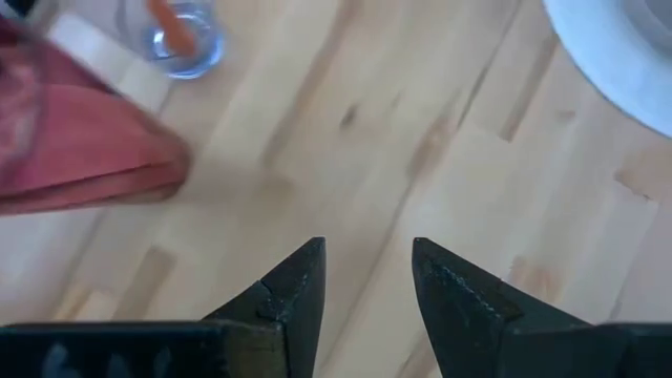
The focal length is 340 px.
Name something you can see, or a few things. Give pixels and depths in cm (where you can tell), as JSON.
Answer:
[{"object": "clear glass", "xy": [185, 38]}, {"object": "pink tumbler", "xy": [74, 147]}, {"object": "orange-handled spoon", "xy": [166, 23], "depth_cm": 23.7}]

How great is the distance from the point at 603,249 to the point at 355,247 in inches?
7.91

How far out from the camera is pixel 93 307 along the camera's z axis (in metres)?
0.267

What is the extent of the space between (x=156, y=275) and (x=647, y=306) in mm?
393

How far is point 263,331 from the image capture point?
1.84 inches

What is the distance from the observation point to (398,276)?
0.885ft

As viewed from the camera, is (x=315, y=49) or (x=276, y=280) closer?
(x=276, y=280)

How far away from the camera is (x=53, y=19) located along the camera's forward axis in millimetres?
281

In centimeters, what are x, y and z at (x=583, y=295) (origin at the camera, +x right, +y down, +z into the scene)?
(19.6, 8.3, 27.0)

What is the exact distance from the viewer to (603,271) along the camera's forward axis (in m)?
0.271

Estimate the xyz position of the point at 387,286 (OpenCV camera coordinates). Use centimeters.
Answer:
(3.9, 7.4, 26.9)

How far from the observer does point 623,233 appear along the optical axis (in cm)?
27.3

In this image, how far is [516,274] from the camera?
0.270 meters

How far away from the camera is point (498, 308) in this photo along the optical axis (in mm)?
62

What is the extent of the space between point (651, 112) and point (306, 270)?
1.126 feet

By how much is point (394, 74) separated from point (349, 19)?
2.35 inches

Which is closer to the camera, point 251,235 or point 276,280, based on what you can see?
point 276,280
